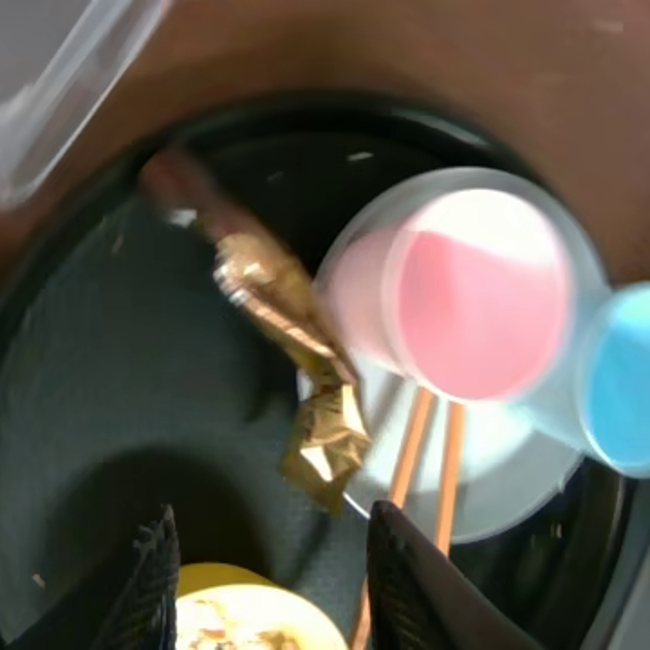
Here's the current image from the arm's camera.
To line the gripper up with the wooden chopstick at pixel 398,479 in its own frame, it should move 5.8 cm right and 11.8 cm down.
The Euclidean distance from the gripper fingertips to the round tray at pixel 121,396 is 17.2 cm.
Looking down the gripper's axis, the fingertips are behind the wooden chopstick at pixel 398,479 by 15.0 cm.
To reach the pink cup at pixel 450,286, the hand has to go right.
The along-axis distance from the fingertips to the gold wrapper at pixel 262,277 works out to 14.6 cm.
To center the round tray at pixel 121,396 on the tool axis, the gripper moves 6.7 cm left and 6.7 cm down.
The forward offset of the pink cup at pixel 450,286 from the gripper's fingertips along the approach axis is 15.4 cm.
